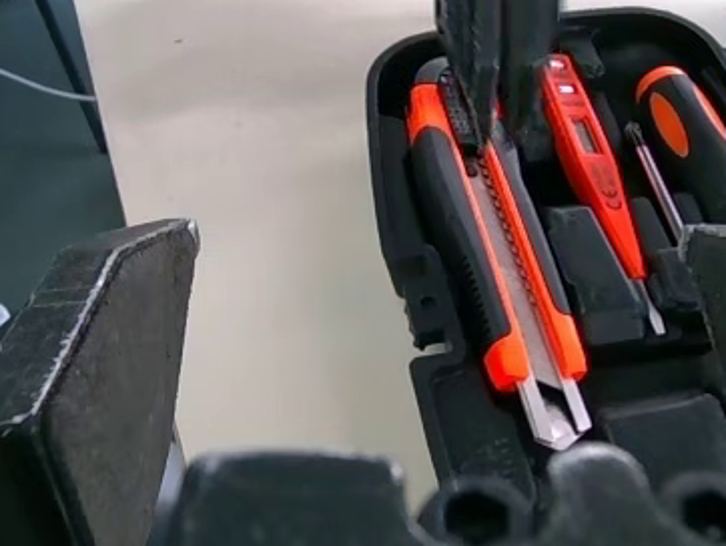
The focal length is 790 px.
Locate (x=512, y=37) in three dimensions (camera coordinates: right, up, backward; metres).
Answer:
(0.046, 0.073, -0.240)

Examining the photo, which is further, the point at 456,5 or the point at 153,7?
the point at 153,7

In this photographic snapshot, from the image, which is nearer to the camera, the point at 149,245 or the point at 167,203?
the point at 149,245

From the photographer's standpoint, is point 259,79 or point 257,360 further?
point 259,79

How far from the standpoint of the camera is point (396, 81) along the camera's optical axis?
29.0 centimetres

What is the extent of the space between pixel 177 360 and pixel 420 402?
145mm

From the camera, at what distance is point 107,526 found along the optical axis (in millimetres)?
69

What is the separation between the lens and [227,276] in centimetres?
26.9

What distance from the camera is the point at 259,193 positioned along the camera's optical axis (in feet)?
0.948

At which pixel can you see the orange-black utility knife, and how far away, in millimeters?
(498, 259), 248 millimeters

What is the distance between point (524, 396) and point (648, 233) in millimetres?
72

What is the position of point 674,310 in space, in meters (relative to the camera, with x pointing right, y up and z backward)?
(0.093, -0.011, -0.235)

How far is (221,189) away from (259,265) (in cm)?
3.8

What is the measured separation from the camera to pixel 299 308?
0.260 metres

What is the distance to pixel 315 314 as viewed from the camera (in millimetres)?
259

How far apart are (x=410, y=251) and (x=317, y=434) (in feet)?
0.207

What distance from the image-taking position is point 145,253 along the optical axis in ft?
0.273

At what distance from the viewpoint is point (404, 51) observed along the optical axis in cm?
28.6
